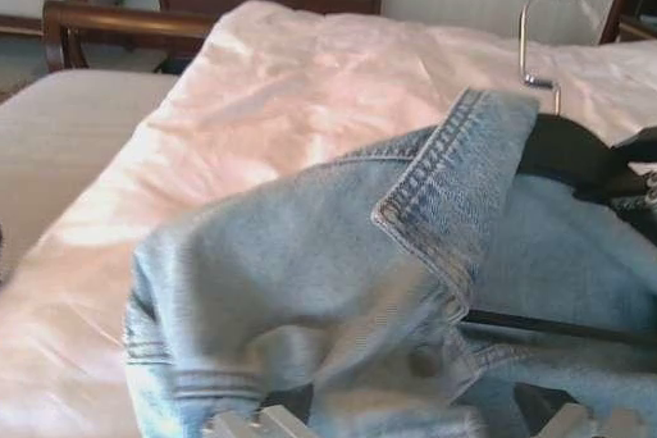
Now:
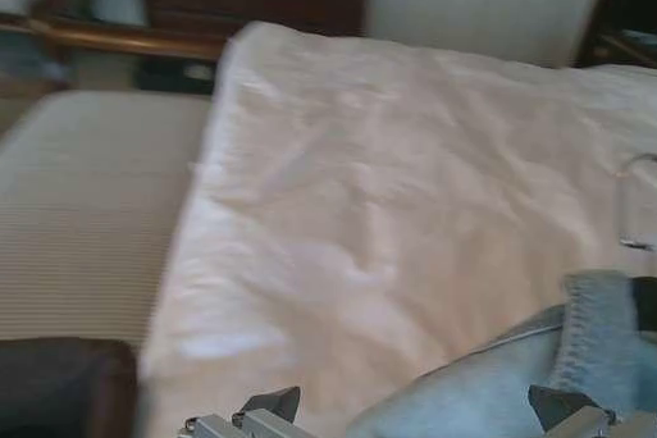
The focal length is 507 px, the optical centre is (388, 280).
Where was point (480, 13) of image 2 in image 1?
[499, 15]
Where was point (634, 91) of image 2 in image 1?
[638, 61]
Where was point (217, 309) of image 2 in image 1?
[111, 206]
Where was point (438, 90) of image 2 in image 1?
[420, 52]
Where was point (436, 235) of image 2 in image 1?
hidden
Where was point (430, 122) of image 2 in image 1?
[402, 75]
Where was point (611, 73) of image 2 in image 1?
[617, 47]
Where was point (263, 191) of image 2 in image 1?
[202, 120]
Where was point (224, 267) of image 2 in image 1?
[133, 173]
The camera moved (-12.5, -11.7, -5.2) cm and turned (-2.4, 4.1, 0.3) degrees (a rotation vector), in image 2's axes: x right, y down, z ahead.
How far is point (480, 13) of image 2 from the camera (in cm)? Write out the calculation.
In image 1: (499, 15)
Lens distortion: small
With the camera's turn undone = (499, 15) rotated by (2.4, -4.1, -0.3) degrees = (462, -9)
Parallax in y = -9 − 13 = -22 px
Pixels from centre = -9 − 280 = -289 px
Depth = (focal length × move down − pixels from centre × move ahead) / parallax = (507 × (-11.7) − (-289) × (-5.2)) / (-22) = (-5931.9 − 1502.8) / (-22) = -7434.7 / (-22) = 337.9 cm
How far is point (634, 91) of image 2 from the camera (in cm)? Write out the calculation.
In image 1: (638, 61)
Lens distortion: small
With the camera's turn undone = (638, 61) rotated by (2.4, -4.1, -0.3) degrees = (597, 42)
Parallax in y = 42 − 91 = -49 px
Pixels from centre = 42 − 280 = -238 px
Depth = (focal length × move down − pixels from centre × move ahead) / parallax = (507 × (-11.7) − (-238) × (-5.2)) / (-49) = (-5931.9 − 1237.6) / (-49) = -7169.5 / (-49) = 146.3 cm
